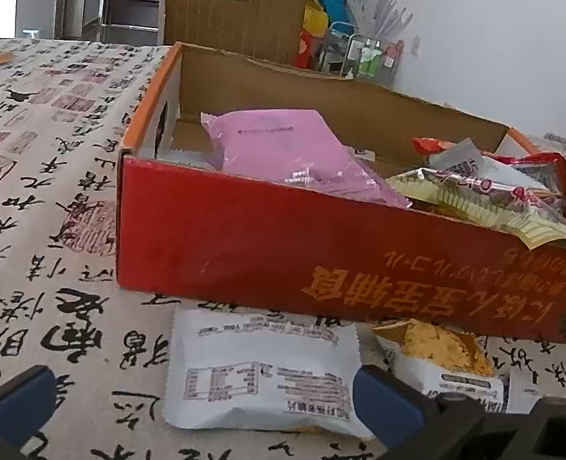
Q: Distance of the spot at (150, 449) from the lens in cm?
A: 14.6 cm
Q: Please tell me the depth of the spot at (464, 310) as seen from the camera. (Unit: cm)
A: 23.3 cm
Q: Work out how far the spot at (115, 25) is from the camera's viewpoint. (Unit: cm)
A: 398.6 cm
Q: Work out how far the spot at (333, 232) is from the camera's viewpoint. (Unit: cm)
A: 19.3 cm
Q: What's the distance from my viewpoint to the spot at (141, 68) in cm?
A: 50.8 cm
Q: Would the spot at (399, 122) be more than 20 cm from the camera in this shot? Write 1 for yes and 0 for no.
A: 1
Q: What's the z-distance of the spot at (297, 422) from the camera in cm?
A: 16.2 cm
